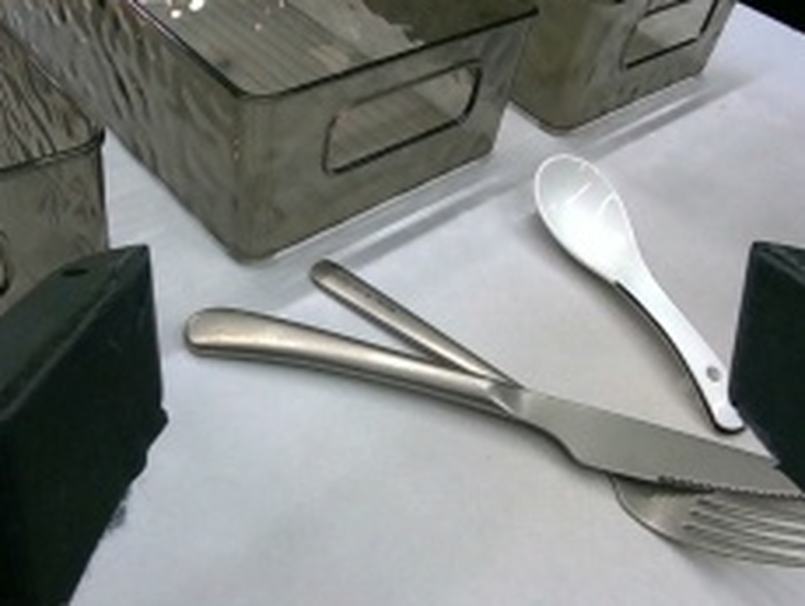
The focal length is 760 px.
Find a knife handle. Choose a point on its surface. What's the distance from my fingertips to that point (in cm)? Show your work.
Where the fingertips would meet: at (453, 282), depth ~ 11.4 cm
Knife handle: at (225, 331), depth ~ 26.4 cm
Forward = object depth - fingertip depth = 26.4 - 11.4 = 15.0 cm
Right of the fingertips ~ -6.6 cm
Down from the fingertips ~ 2.7 cm
Distance = sqrt(forward**2 + right**2 + down**2) = sqrt(15.0**2 + (-6.6)**2 + 2.7**2) = 16.6 cm
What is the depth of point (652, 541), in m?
0.234
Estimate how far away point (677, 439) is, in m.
0.253
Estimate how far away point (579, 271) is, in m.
0.322
